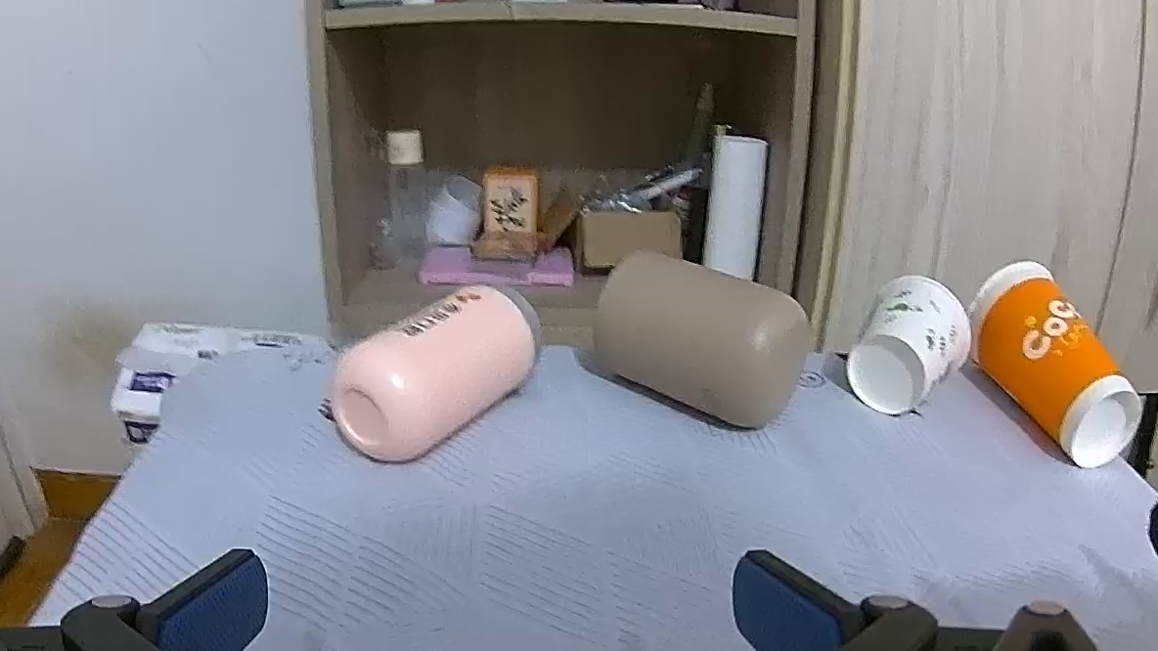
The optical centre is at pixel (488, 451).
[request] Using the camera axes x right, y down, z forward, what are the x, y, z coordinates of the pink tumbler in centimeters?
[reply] (-2.8, -0.6, 34.1)
